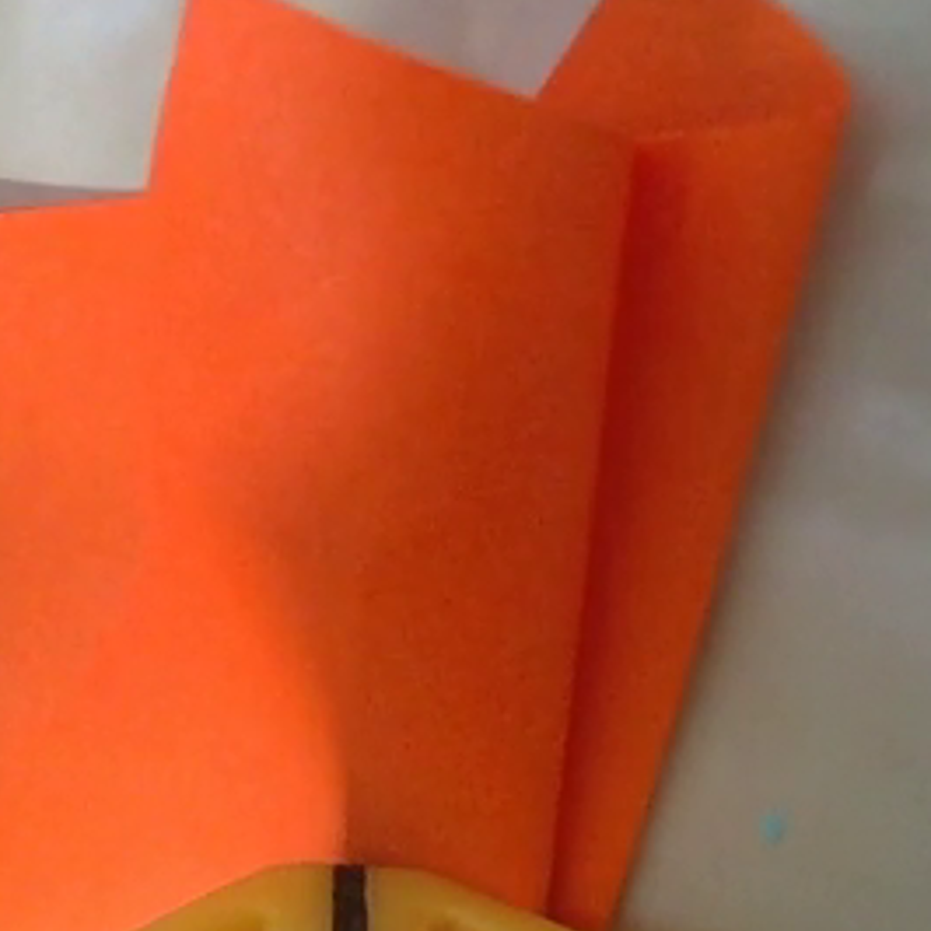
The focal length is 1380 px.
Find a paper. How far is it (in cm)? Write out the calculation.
Location: (302, 470)
Opposite edges: (316, 20), (415, 864)
Size in pixels = sqrt((415 - 316)**2 + (864 - 20)**2) = 850 px
Real size ~ 5.1 cm
Depth = focal length * real size / size in pixels = 1380 * 5.1 / 850 = 8.3 cm
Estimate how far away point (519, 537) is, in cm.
7.7
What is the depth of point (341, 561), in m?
0.083
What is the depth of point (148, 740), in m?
0.100
